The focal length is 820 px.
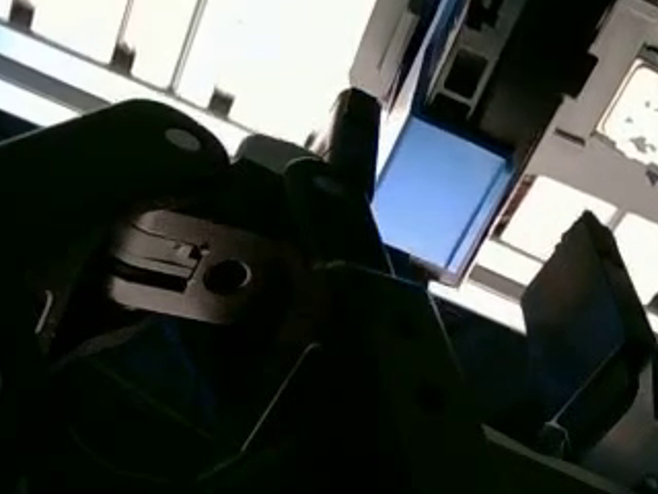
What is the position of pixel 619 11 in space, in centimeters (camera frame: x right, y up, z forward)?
(9.7, 7.8, 26.2)

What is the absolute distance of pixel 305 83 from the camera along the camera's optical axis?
311 millimetres

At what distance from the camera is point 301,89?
1.025 ft

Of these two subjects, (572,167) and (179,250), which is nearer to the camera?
(179,250)

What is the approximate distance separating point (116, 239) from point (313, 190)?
0.028m

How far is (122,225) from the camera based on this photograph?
97 millimetres

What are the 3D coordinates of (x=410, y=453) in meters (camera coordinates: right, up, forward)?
(0.007, -0.018, 0.072)

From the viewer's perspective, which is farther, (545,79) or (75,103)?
(75,103)

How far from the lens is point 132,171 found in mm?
100

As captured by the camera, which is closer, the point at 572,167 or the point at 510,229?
the point at 572,167

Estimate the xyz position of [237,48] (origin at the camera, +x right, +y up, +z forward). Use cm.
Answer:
(-3.3, 7.4, 30.8)

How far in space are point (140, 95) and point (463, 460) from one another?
10.81 inches

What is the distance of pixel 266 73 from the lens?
12.26 inches

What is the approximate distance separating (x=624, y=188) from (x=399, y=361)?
0.802 feet

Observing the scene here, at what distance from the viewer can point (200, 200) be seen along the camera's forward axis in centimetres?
10.4

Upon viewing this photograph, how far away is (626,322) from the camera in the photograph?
0.123 meters

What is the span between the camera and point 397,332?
0.286 feet

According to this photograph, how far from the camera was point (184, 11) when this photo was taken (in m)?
0.304

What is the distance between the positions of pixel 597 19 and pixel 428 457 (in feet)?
0.296

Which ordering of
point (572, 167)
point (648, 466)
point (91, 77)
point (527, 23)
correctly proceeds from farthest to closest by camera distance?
point (91, 77) > point (572, 167) > point (527, 23) > point (648, 466)

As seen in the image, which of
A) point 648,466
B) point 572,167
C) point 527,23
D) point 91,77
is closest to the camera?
point 648,466

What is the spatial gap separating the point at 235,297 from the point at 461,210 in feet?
0.192
